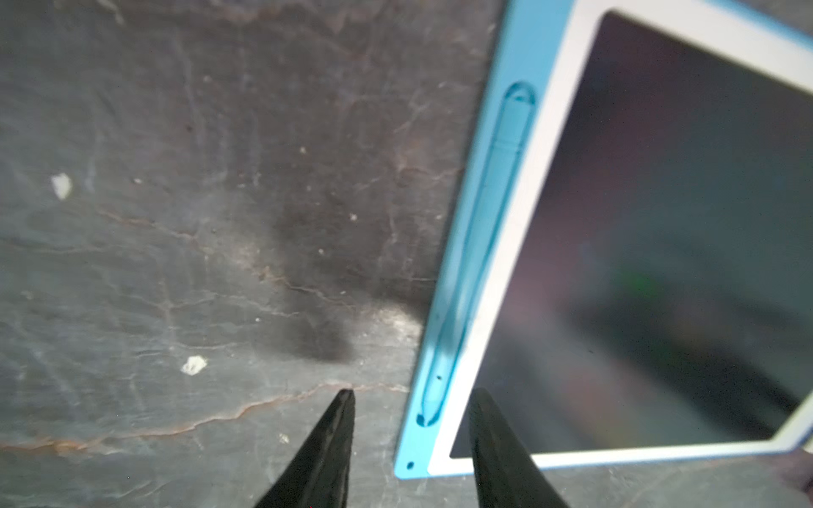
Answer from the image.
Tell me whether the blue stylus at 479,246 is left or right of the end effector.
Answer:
right
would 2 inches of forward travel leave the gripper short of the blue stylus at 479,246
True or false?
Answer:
false
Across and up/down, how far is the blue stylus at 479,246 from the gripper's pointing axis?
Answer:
0.024 meters to the right, 0.045 meters up
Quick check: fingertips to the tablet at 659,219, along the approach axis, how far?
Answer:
about 0.032 meters
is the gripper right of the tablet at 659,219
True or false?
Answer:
false
